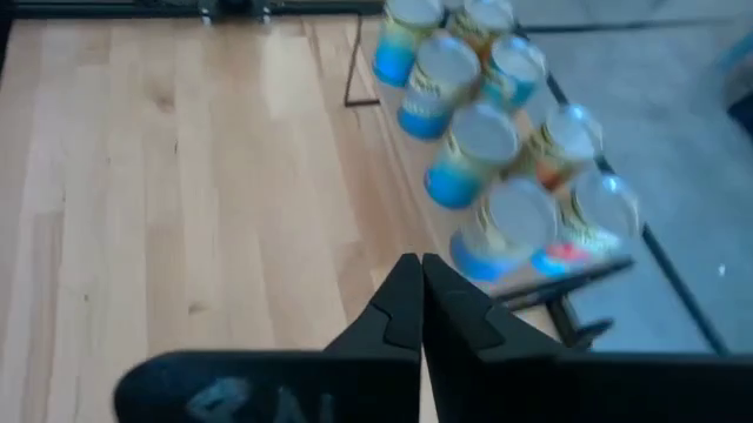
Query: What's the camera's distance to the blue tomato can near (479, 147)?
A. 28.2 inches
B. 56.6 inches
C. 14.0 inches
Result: C.
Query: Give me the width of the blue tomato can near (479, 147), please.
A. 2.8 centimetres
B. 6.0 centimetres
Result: B.
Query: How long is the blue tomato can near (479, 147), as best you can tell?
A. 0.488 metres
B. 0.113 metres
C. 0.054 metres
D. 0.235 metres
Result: B.
